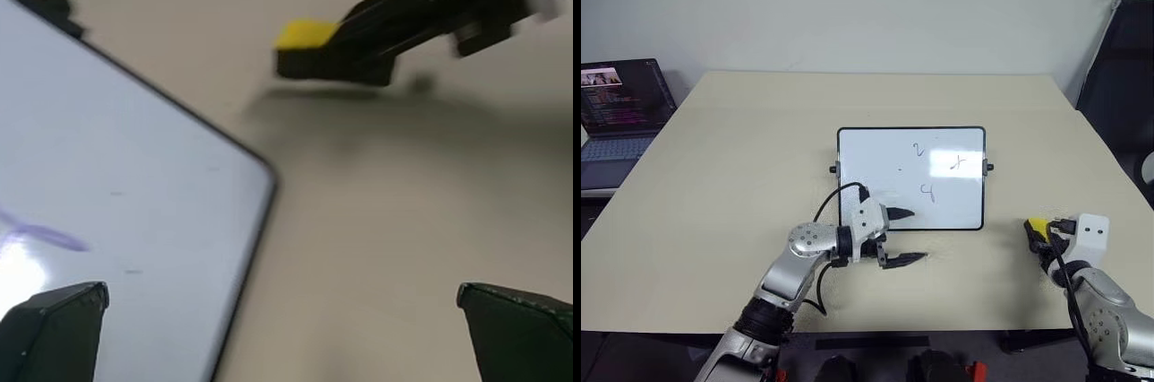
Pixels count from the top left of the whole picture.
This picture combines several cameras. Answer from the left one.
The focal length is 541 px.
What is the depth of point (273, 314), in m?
0.208
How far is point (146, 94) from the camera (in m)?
0.230
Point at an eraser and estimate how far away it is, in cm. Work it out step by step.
Location: (309, 35)
Endpoints: (279, 35), (333, 32)
Apparent span = sqrt((333 - 279)**2 + (35 - 32)**2) = 54 px
True span ~ 3.1 cm
Depth = focal length * true span / apparent span = 541 * 3.1 / 54 = 31.1 cm
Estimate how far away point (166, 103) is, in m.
0.234
